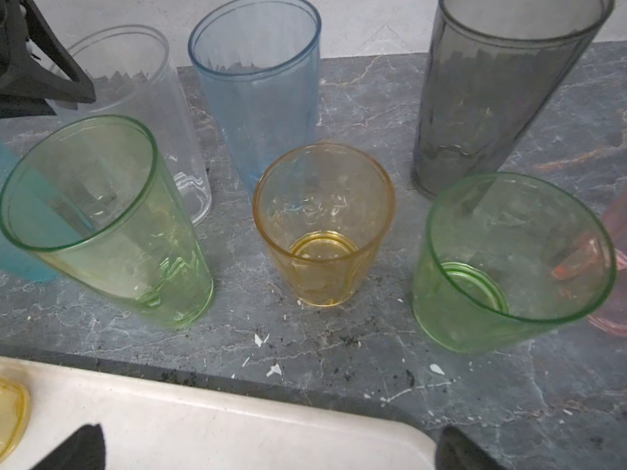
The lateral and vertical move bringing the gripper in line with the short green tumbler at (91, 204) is 11.4 centimetres to the left and 1.7 centimetres up.
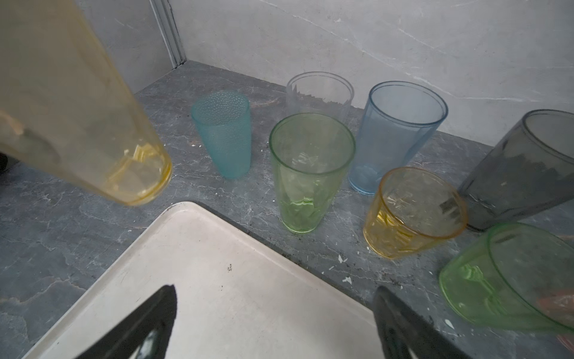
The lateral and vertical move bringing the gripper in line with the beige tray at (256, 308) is 2.5 centimetres to the left and 14.0 centimetres down.
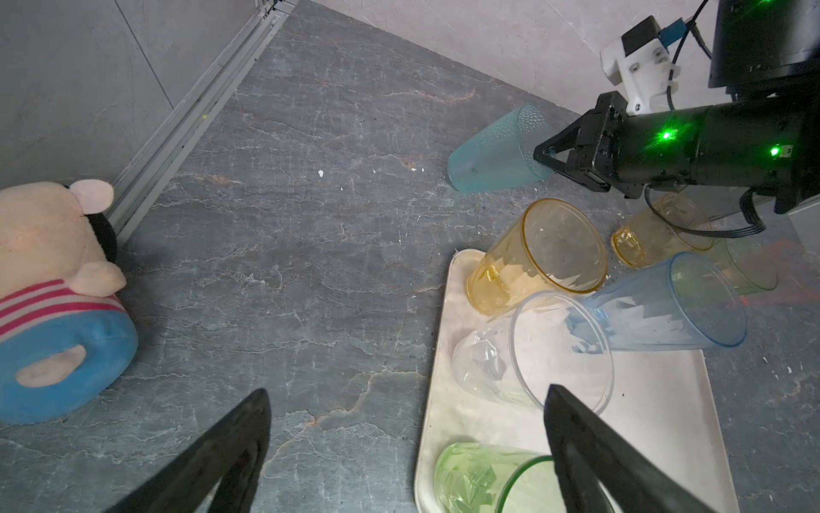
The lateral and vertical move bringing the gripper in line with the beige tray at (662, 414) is 31.4 centimetres to the right and 24.8 centimetres down.
